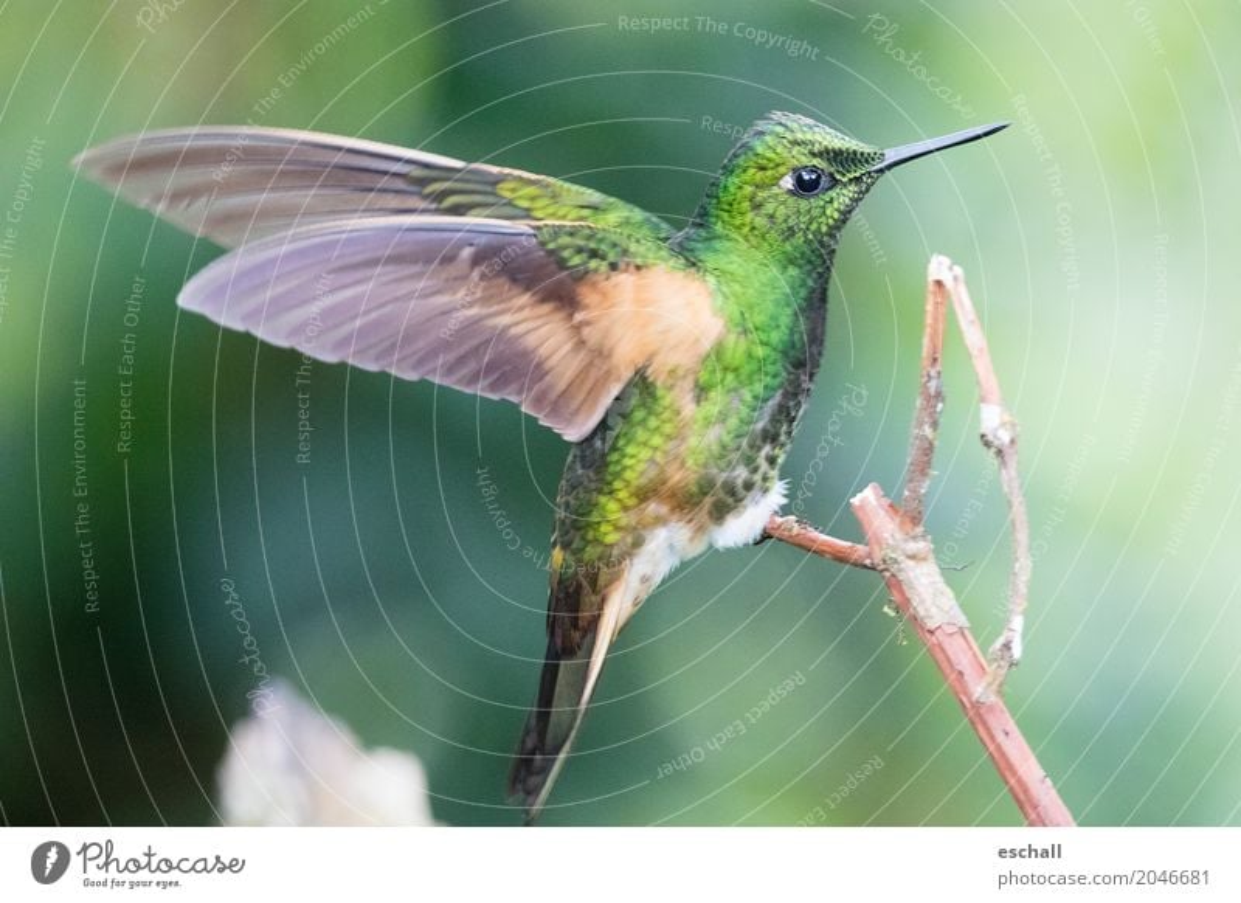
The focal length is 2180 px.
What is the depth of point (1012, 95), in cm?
32.3
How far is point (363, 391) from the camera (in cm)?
31.4
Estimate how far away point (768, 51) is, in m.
0.318
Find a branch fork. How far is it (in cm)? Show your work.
Pixel: (920, 562)
Opposite edges: (929, 264), (1027, 823)
Size in the image = √((1027 − 929)² + (823 − 264)²) = 568 px
Actual size ≈ 7.4 cm
Depth = focal length × actual size ÷ size in the image = 2180 × 7.4 ÷ 568 = 28.4 cm
